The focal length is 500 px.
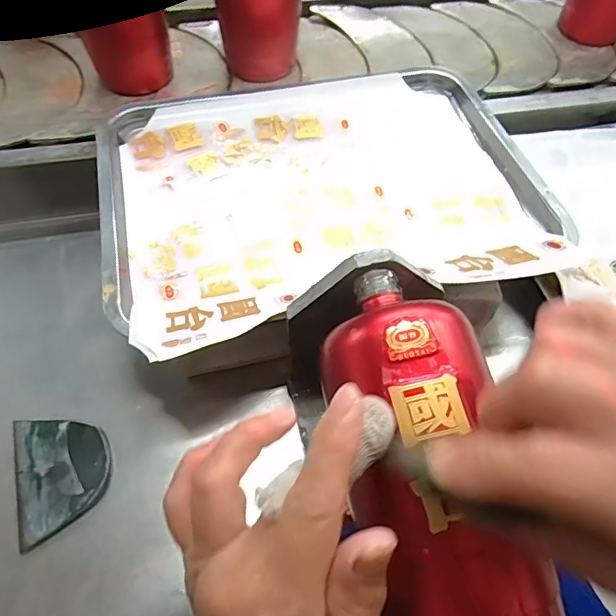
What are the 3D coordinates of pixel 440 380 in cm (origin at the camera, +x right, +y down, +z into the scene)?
(5.8, 3.2, 22.1)

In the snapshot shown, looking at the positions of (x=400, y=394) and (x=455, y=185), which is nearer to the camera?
(x=400, y=394)

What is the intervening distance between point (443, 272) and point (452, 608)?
20.9 centimetres

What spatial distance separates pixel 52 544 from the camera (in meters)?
0.311

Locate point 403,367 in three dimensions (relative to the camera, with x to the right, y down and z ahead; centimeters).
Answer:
(4.2, 2.7, 22.4)

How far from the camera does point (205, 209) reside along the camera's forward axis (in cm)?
40.3

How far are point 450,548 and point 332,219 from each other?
25.2 cm

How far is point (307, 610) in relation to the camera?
0.550ft

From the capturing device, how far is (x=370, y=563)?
169 millimetres

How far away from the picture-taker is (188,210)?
402 millimetres

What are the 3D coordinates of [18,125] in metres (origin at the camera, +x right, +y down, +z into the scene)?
(-0.281, -0.177, 0.488)

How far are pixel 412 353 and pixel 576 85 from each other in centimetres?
48.9

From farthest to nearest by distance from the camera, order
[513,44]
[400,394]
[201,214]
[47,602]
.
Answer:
1. [513,44]
2. [201,214]
3. [47,602]
4. [400,394]

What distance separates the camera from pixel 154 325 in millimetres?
322

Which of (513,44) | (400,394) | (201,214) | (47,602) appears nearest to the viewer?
(400,394)

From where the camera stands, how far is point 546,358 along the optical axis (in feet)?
0.530

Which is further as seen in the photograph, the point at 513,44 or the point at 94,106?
the point at 513,44

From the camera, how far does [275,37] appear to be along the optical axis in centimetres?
50.5

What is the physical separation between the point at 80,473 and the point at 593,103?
1.938ft

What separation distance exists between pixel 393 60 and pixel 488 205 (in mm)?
263

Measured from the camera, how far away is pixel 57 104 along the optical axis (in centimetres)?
50.9

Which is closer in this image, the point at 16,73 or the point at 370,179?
the point at 370,179

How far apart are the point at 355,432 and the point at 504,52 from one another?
1.854ft
